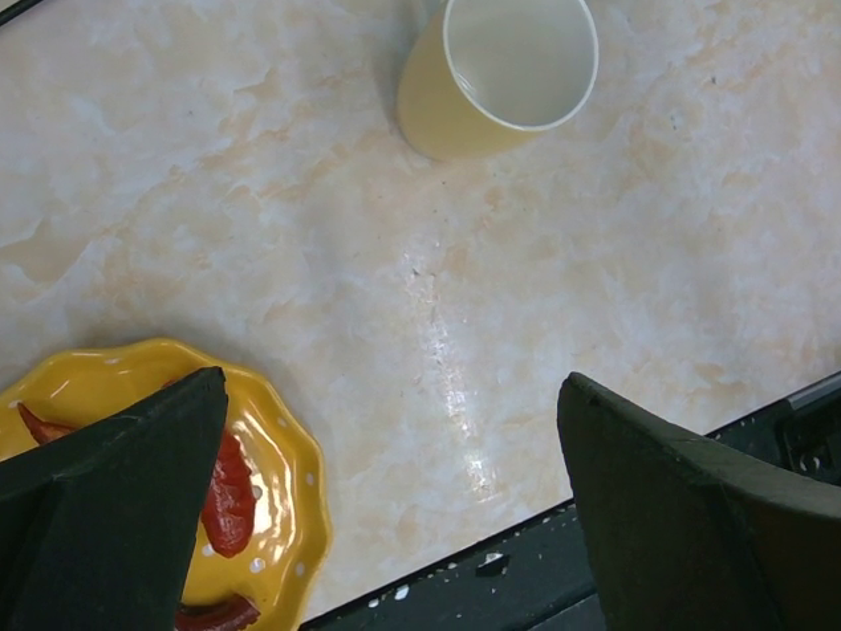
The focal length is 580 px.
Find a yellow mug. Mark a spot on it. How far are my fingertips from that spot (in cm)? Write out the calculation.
Where the fingertips would meet: pixel (386, 387), depth ≈ 14.9 cm
Yellow mug: pixel (503, 61), depth ≈ 31.6 cm
Forward = object depth - fingertip depth = 31.6 - 14.9 = 16.7 cm
Right of the fingertips ≈ 6.5 cm
Down from the fingertips ≈ -15.8 cm
Straight-line distance = √(forward² + right² + down²) = √(16.7² + 6.5² + (-15.8)²) = 23.9 cm
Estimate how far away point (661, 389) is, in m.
0.41
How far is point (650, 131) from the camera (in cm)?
40.7
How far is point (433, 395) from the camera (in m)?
0.36
